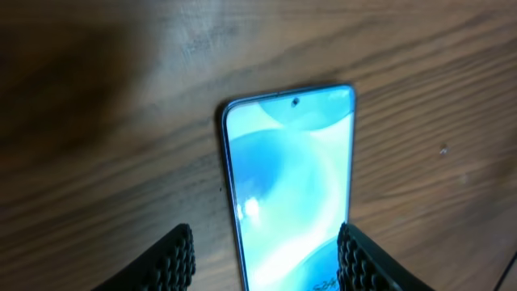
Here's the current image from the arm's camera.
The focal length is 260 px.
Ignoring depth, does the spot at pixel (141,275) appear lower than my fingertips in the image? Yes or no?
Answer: Yes.
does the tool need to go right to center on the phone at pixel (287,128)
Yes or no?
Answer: Yes.
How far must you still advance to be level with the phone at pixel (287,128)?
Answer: Approx. 5.2 centimetres.
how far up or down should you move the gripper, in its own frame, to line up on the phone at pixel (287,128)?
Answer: 2.2 centimetres up.
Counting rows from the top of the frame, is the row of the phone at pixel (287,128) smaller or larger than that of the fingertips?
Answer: Smaller.
